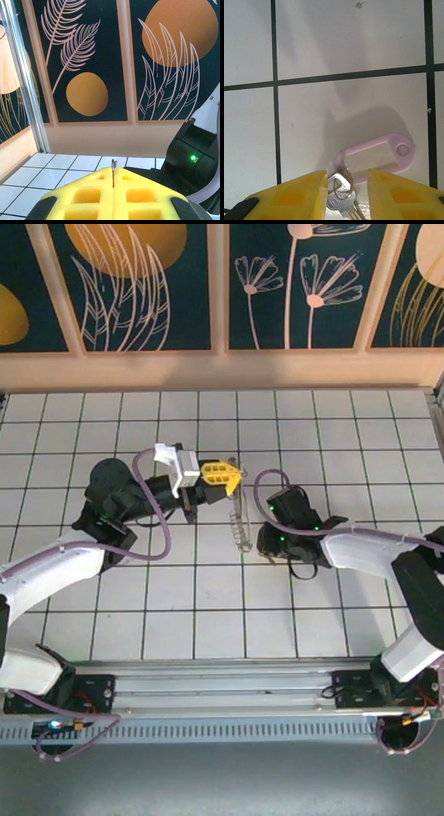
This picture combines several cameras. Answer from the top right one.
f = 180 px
you need to point at the key located at (340, 193) - up or down in your camera picture?
=> Down.
How far forward of the tool tip is the key located at (340, 193), along the tool axis?
=> 0.009 m.
State the lateral offset of the key located at (340, 193) with respect to the gripper tips.
=> Left: 0.004 m.
